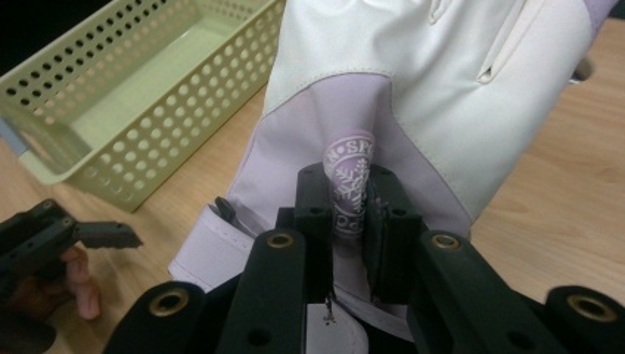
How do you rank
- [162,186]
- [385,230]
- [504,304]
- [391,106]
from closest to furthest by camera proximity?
1. [504,304]
2. [385,230]
3. [391,106]
4. [162,186]

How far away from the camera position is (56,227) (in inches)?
8.43

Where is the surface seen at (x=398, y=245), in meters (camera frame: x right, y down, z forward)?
(0.020, 0.016, 0.075)

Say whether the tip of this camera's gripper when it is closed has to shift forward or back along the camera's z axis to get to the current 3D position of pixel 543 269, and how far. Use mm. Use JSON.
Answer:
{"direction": "forward", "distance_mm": 111}

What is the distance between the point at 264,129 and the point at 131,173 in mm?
226

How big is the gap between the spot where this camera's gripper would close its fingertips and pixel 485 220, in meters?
0.187

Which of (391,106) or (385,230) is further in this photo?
(391,106)

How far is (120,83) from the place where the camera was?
1.404 ft

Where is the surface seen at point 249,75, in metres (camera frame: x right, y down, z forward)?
(-0.067, -0.109, 0.347)

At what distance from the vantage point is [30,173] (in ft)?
1.199

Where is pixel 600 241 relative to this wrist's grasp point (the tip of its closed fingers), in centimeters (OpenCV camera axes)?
(19.5, 3.9, 11.3)

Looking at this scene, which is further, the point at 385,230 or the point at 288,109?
the point at 288,109

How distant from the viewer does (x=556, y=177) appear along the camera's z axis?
25.4cm

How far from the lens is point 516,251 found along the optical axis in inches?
9.14

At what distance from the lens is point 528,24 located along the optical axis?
0.328ft

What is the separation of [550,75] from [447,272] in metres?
0.078

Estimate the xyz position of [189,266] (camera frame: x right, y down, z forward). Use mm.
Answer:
(-48, 35, 125)

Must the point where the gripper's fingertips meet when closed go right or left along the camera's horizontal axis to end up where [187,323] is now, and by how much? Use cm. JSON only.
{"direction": "left", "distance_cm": 2.9}

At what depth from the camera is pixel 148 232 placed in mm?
301

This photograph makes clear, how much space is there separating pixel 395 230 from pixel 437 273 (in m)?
0.015

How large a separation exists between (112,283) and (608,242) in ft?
1.280

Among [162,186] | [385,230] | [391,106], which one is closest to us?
[385,230]

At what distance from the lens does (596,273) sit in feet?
0.707

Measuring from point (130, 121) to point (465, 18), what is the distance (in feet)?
0.845

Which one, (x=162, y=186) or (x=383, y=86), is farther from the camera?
(x=162, y=186)

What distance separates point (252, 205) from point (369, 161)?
0.055m

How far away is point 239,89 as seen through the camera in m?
0.345
